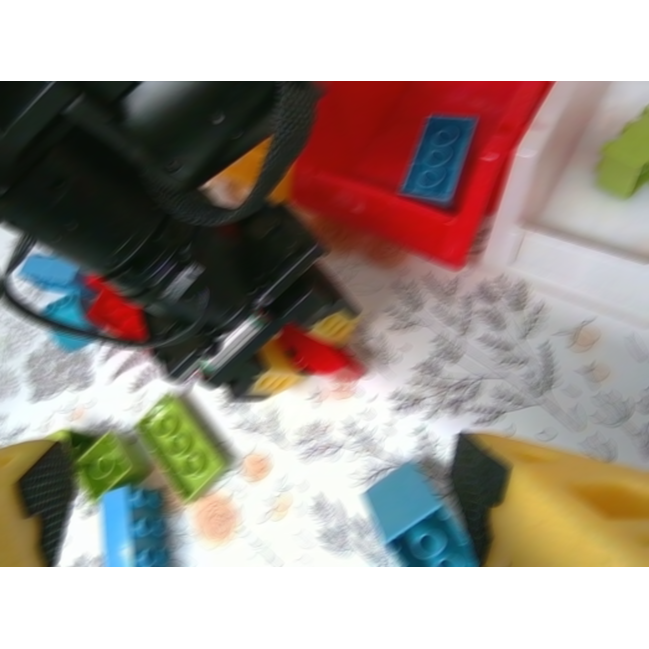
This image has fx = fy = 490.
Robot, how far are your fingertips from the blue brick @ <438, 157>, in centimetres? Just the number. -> 27
